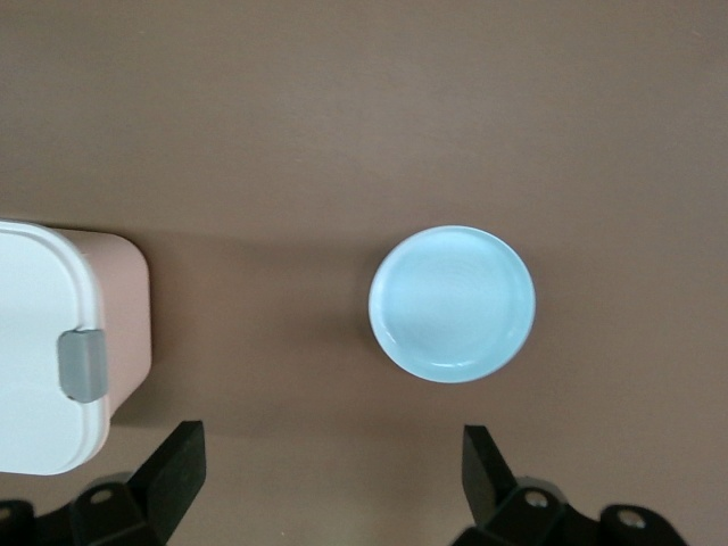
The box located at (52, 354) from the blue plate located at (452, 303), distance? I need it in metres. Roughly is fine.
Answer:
0.40 m
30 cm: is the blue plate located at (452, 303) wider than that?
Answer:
No
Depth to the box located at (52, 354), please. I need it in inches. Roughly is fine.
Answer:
15 in
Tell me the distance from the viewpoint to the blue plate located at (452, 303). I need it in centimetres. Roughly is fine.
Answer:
51 cm
